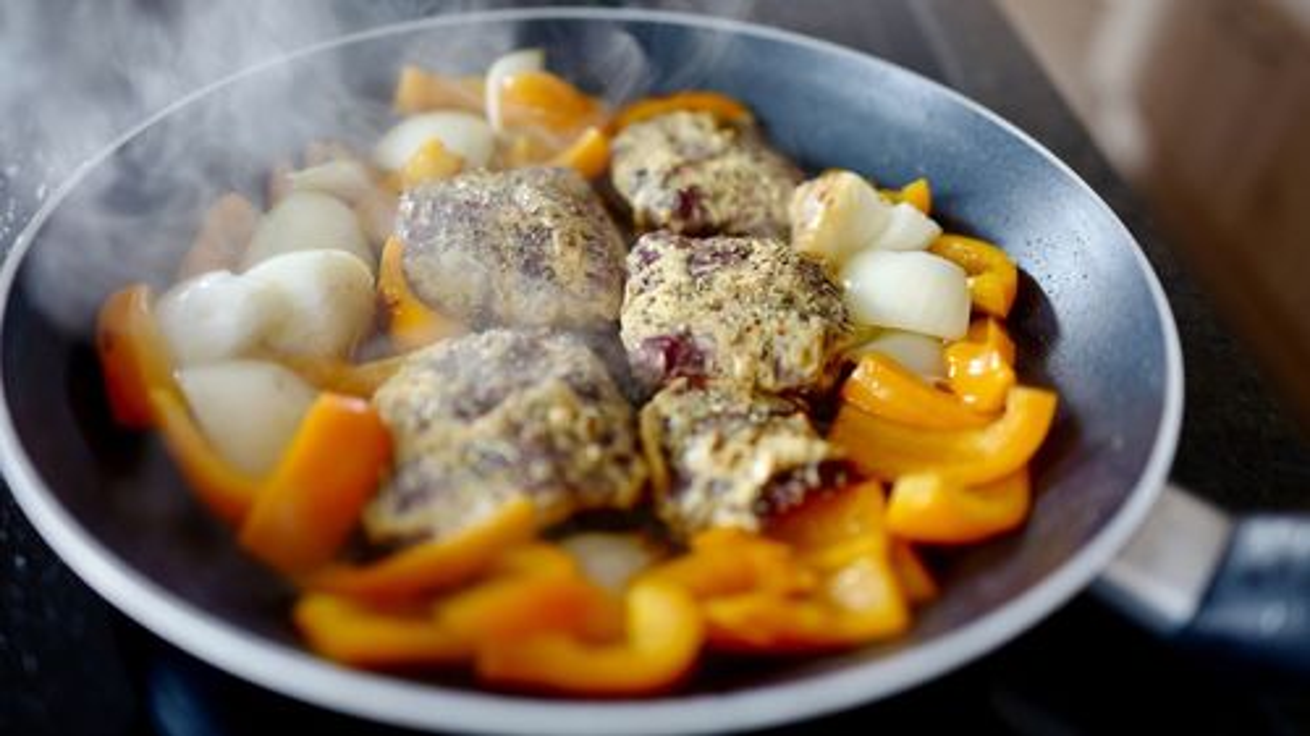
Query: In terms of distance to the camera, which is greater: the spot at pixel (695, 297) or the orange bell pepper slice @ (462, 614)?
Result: spot at pixel (695, 297)
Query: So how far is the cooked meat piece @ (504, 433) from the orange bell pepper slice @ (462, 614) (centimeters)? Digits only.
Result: 4.9
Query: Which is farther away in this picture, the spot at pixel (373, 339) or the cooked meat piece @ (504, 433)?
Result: spot at pixel (373, 339)
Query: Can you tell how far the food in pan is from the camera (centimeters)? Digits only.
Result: 39.4
